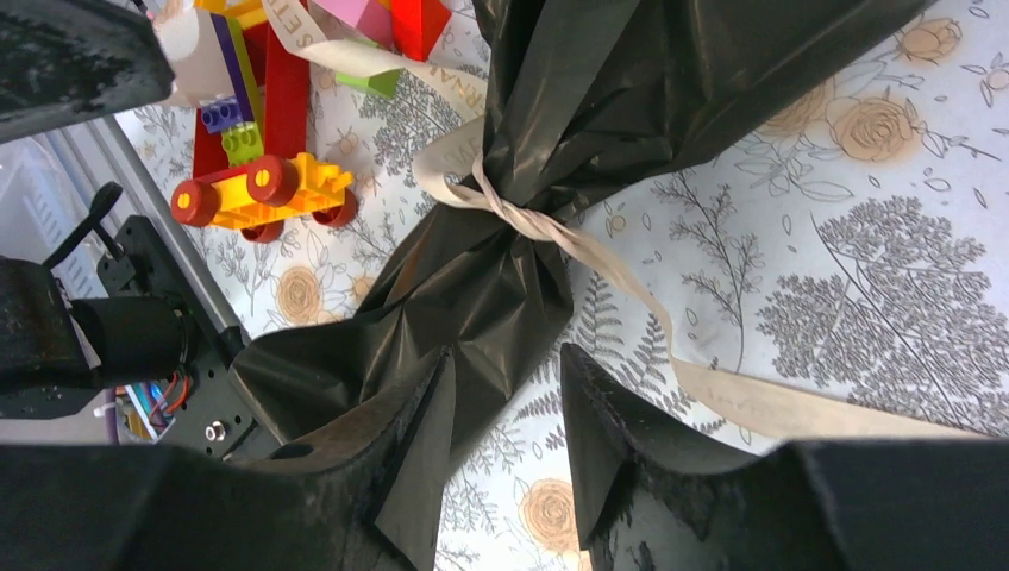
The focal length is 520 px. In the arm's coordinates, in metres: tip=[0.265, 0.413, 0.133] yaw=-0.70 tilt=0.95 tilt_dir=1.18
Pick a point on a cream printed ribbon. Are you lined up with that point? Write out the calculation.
Cream printed ribbon: at (787, 413)
Going straight down, the gripper lands at: (605, 329)
Error right in the picture ≈ 0.083 m
Error up in the picture ≈ -0.038 m
Picture right, in the arm's axes = (cos(yaw), sin(yaw)) = (cos(-0.70), sin(-0.70)) = (0.765, -0.644)
Picture up, in the arm's axes = (-sin(yaw), cos(yaw)) = (0.644, 0.765)
Move = error right × picture right + error up × picture up = 0.083 × (0.765, -0.644) + (-0.038) × (0.644, 0.765) = (0.039, -0.083) m
New position = tip + move = (0.265, 0.413) + (0.039, -0.083) = (0.304, 0.330) m
Distance to move = √(0.039² + (-0.083)²) = 0.092 m
Lined up (within 0.02 m)? 0.092 ≥ 0.02, so no
